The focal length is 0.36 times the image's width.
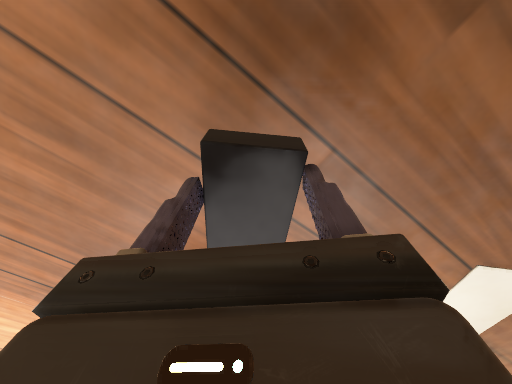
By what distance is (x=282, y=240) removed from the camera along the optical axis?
0.173m

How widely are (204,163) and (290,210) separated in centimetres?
7.3

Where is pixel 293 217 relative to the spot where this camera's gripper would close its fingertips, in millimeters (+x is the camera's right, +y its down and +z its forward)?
(70, 53, 201)

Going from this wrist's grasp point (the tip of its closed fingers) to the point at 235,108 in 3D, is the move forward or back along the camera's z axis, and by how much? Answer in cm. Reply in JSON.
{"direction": "forward", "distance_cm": 10.9}

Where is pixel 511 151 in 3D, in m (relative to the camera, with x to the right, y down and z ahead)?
(0.360, -0.057, 0.281)

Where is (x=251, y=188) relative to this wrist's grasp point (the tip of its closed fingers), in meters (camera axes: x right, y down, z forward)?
(0.000, 0.005, -0.009)

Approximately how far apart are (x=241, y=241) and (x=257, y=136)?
0.090m

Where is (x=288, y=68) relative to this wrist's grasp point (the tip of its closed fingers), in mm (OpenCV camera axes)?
(42, -139, 84)

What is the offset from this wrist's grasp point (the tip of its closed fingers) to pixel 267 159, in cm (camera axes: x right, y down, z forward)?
(1.1, -1.4, -2.2)

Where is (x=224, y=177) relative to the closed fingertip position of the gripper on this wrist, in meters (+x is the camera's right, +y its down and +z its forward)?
(-0.018, -0.003, -0.014)

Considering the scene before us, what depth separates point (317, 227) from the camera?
4.24 inches

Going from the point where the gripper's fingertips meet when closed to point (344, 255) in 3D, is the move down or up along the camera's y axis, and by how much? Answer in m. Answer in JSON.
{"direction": "down", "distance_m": 0.026}

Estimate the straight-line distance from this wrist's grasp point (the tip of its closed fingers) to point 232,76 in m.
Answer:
0.162

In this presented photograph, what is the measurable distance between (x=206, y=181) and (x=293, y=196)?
6.4 centimetres

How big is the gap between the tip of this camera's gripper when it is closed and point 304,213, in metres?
0.219

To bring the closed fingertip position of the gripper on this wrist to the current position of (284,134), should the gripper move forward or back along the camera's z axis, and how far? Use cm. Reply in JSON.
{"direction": "forward", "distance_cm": 12.5}

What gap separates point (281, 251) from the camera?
0.063 m

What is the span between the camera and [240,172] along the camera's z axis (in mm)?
137

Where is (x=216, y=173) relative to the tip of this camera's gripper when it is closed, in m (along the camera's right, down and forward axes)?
(-0.024, -0.005, -0.015)

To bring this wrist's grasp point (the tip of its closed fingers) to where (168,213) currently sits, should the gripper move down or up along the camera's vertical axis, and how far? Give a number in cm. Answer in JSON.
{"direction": "down", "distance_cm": 1.9}
